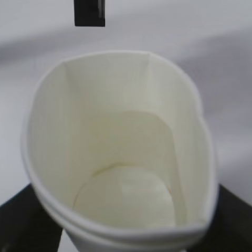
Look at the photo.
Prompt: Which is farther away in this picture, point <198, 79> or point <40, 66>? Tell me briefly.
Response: Of point <198, 79> and point <40, 66>, the one farther from the camera is point <40, 66>.

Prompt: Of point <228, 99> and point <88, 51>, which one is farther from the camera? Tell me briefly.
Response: Ranking point <88, 51> and point <228, 99> by depth, the farther comes out as point <88, 51>.

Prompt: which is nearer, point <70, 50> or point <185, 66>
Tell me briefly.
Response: Of point <70, 50> and point <185, 66>, the shallower in depth is point <185, 66>.

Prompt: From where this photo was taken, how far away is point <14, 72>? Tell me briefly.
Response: From the viewpoint of this photo, point <14, 72> is 37.3 cm away.

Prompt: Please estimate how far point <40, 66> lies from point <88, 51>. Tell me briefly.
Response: The actual distance between point <40, 66> and point <88, 51> is close to 7.5 cm.

